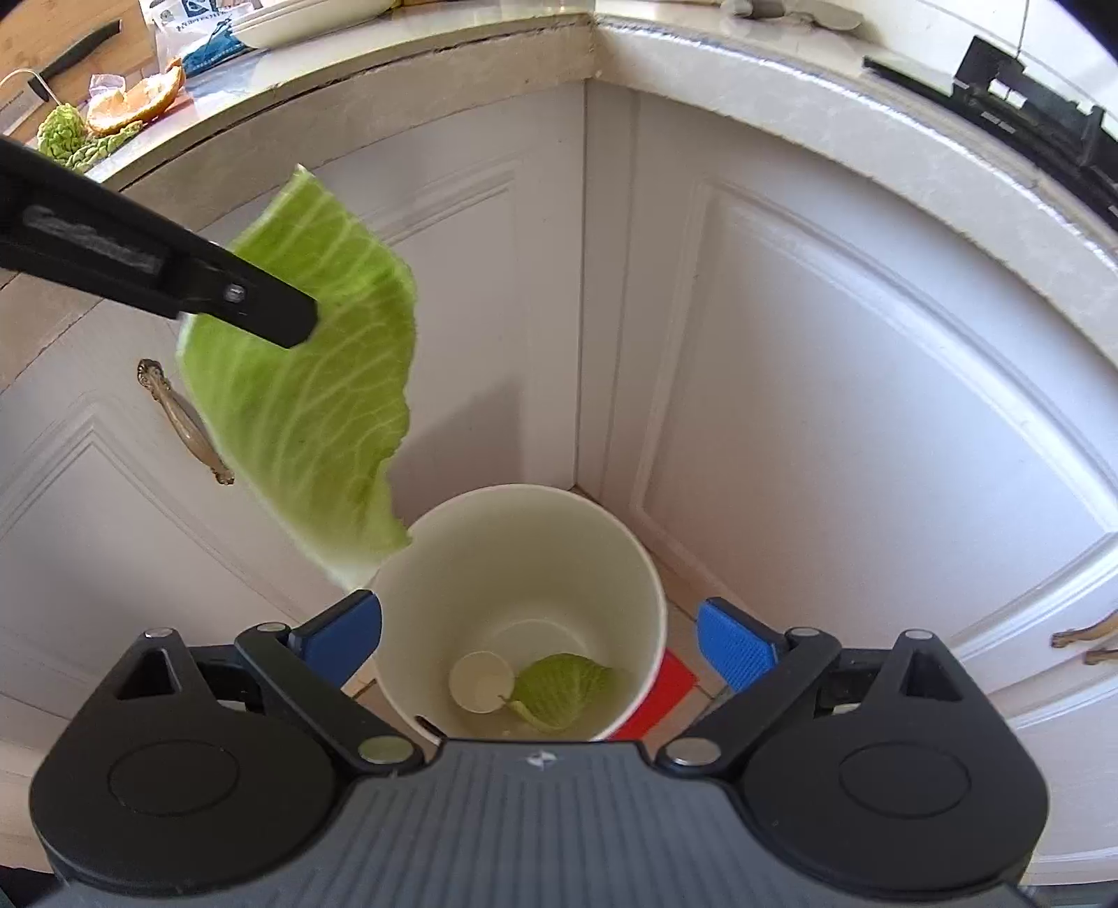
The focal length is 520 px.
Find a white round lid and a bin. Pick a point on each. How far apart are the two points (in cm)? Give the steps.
White round lid: at (481, 682), depth ≈ 55.2 cm
Bin: at (434, 559), depth ≈ 48.7 cm
Gap in the image plane ≈ 15.5 cm
Depth gap = 55.2 - 48.7 = 6.5 cm
Distance = √(gap in the image plane² + depth gap²) = √(15.5² + 6.5²) = 16.8 cm
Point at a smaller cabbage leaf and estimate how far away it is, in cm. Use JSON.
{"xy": [562, 691], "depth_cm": 55.5}
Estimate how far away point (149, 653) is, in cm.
6.8
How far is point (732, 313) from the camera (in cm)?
41.1
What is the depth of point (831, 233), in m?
0.286
